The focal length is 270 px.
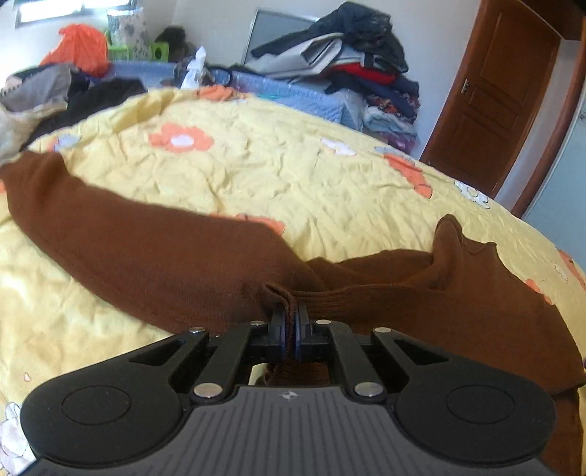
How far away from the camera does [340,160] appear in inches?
15.85

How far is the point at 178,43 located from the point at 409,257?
2.72 m

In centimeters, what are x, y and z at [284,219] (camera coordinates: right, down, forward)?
(-0.6, -2.5, 25.9)

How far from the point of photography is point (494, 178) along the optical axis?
200.7 cm

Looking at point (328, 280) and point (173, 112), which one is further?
point (173, 112)

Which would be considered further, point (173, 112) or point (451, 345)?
point (173, 112)

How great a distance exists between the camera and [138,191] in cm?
23.5

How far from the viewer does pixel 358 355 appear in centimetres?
7.6

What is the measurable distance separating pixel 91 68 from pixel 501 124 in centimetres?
286.6

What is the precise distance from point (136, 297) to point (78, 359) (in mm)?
58

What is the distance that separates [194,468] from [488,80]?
2.66m

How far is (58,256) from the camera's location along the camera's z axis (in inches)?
6.09

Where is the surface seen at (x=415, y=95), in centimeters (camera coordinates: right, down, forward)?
(95.9, -114.3, 171.5)

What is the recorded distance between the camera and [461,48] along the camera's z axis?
4.821ft

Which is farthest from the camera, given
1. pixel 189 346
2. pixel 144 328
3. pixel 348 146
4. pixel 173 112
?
pixel 348 146

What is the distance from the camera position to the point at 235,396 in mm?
58

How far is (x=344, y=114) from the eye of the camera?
2.667ft

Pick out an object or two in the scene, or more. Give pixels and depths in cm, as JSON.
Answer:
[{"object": "yellow floral bedspread", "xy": [293, 172], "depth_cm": 33.4}, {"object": "brown garment", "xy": [176, 253], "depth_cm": 18.3}]
